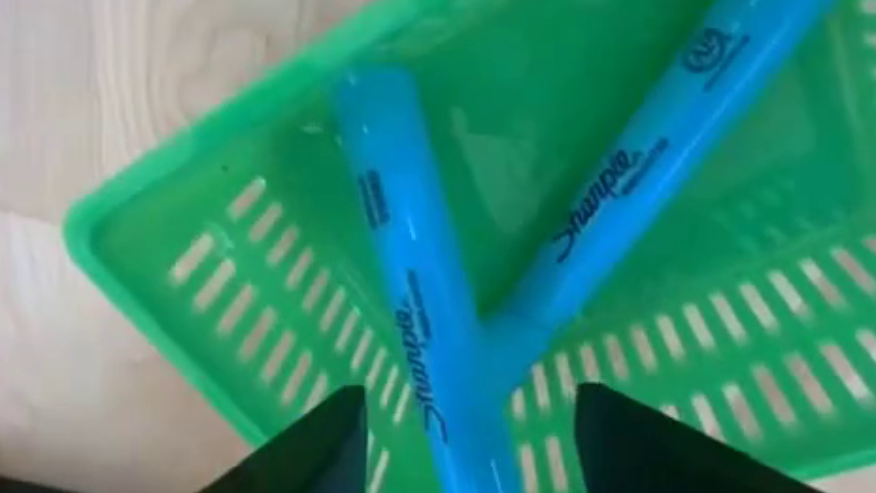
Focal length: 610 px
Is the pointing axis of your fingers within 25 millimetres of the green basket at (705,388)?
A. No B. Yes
A.
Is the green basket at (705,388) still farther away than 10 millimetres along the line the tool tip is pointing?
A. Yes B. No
A.
